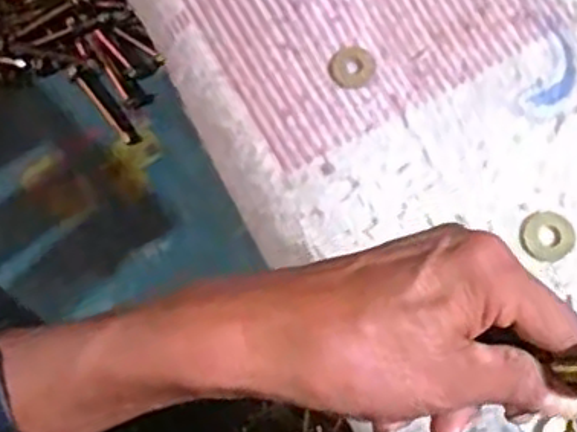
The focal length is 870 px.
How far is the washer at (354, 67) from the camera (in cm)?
42.9
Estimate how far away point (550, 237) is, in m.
0.412
